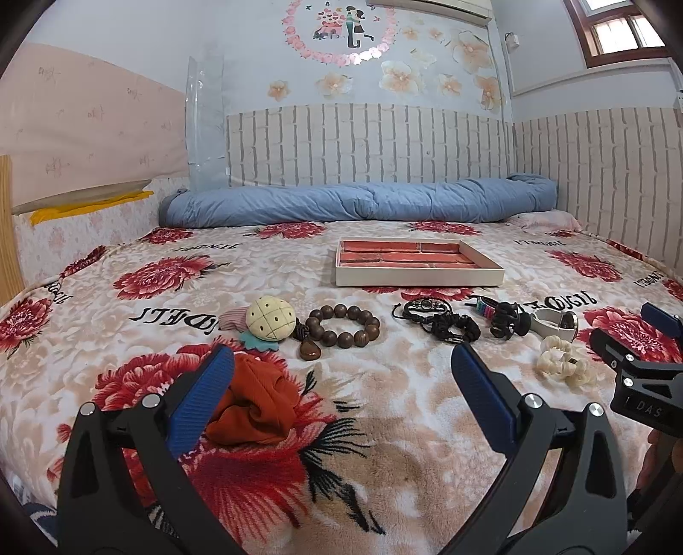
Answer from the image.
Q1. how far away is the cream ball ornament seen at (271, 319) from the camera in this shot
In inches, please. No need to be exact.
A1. 12

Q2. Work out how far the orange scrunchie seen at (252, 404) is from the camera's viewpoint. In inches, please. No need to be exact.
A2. 6

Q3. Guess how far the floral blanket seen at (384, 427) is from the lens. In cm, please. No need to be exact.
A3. 18

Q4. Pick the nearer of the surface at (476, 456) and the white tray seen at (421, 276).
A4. surface at (476, 456)

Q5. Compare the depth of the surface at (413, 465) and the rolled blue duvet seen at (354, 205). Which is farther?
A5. rolled blue duvet seen at (354, 205)

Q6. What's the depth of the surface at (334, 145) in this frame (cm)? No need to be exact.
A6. 138

